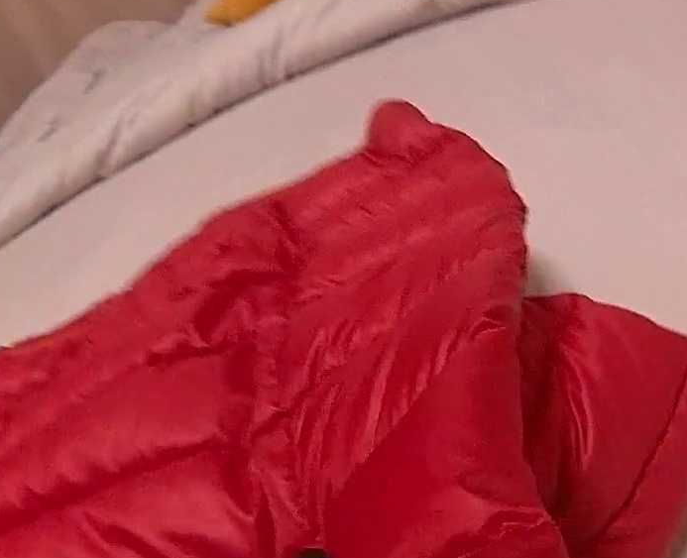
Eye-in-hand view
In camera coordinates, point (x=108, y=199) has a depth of 27 in.
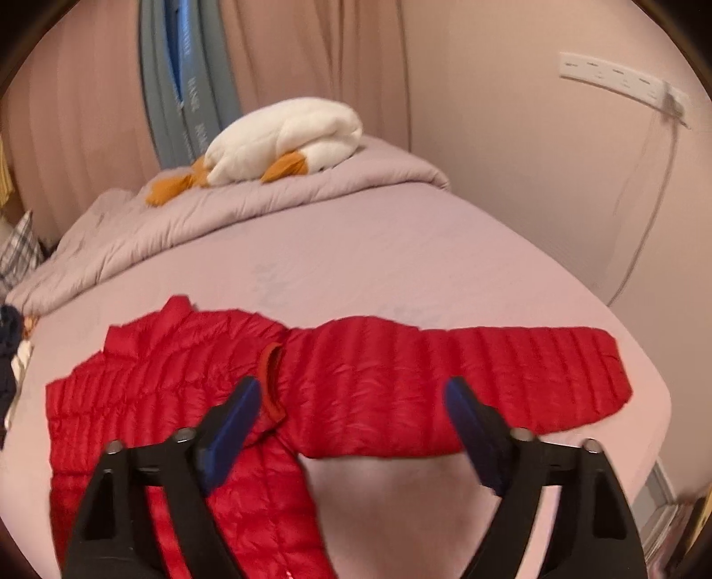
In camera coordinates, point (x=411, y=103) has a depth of 46 in.
